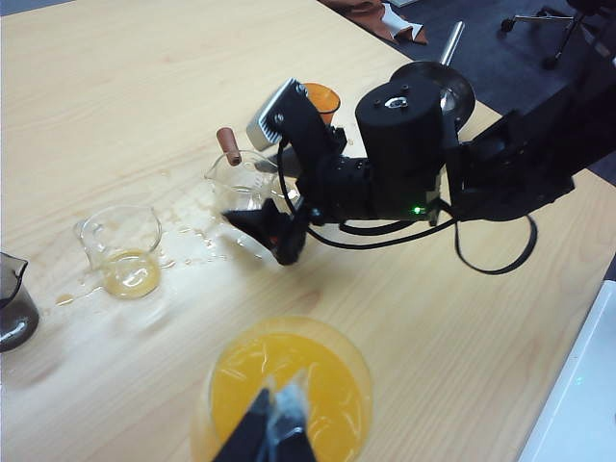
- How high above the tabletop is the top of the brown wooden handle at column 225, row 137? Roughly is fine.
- About 46 mm
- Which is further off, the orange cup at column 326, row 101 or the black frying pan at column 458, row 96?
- The black frying pan
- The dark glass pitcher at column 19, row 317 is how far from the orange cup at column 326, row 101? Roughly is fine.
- About 377 mm
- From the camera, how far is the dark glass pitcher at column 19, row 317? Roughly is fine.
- About 331 mm
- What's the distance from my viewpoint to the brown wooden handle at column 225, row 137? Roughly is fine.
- About 471 mm
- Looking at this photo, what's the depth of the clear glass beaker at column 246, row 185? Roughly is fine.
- About 482 mm
